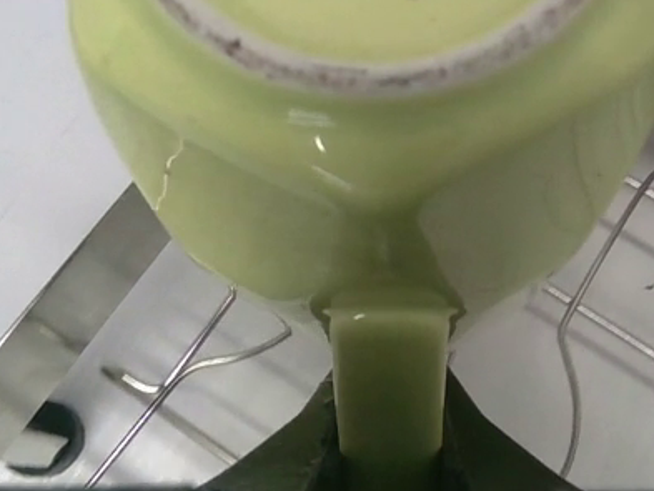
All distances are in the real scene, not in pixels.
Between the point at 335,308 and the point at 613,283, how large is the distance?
16.4 centimetres

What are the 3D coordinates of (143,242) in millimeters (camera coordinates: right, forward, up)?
(-46, 170, 0)

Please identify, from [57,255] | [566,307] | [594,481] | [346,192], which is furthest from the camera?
[57,255]

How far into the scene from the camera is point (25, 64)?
26.0 cm

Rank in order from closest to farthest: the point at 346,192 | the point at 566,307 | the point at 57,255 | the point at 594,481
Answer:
1. the point at 346,192
2. the point at 594,481
3. the point at 566,307
4. the point at 57,255

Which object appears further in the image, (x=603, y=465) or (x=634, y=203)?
(x=634, y=203)

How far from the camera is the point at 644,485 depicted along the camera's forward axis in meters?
0.19

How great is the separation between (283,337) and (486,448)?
126 mm

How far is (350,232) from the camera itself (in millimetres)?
64

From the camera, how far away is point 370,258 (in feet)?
0.22

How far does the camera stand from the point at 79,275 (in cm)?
16.9

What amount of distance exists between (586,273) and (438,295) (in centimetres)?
15.7

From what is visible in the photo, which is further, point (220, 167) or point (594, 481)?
point (594, 481)

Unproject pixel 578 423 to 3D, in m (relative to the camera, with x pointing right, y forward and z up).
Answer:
(0.079, 0.194, -0.056)

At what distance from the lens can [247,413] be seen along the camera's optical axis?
204 millimetres

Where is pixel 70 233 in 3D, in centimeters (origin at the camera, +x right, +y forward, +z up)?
(-8.7, 23.2, 0.3)

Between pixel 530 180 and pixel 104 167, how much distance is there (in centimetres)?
20.3

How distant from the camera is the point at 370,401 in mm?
87

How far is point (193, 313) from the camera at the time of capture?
0.22 m

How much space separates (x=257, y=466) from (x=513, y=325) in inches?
5.59

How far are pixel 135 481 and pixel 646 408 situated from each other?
0.16 meters

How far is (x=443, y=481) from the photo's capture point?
0.257ft

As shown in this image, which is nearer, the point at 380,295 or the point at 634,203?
the point at 380,295
